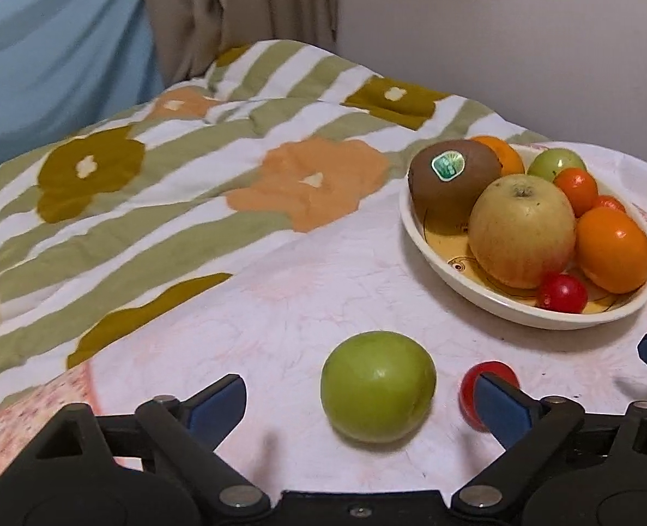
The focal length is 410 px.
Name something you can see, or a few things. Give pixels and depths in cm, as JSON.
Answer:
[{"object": "wall", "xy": [531, 17], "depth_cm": 76.9}, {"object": "loose green apple", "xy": [377, 386], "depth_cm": 16.1}, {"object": "kiwi", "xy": [451, 180], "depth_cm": 25.2}, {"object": "striped flowered quilt", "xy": [149, 192], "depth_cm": 66.8}, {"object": "large yellow apple", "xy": [520, 230], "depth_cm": 21.1}, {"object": "cream bowl", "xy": [498, 303], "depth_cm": 20.1}]

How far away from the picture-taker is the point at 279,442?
0.190 meters

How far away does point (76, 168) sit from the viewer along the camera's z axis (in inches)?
28.02

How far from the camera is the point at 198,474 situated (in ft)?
0.220

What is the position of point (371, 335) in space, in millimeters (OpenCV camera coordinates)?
(21, 32, 178)

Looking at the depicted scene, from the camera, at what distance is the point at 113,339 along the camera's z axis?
474 millimetres

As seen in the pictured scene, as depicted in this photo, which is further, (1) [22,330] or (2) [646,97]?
(2) [646,97]

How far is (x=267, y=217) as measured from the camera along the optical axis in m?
0.607

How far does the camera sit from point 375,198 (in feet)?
2.137

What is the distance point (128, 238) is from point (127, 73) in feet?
2.908

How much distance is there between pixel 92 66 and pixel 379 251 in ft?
4.178

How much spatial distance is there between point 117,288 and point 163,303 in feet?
0.298

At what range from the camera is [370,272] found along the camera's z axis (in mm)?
269

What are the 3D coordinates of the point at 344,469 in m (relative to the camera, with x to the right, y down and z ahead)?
(0.009, 0.099, 0.177)

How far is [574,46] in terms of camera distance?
2.367 ft

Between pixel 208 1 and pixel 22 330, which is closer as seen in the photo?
pixel 22 330

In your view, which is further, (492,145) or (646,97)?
(646,97)

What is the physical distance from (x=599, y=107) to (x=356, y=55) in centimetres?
85.4
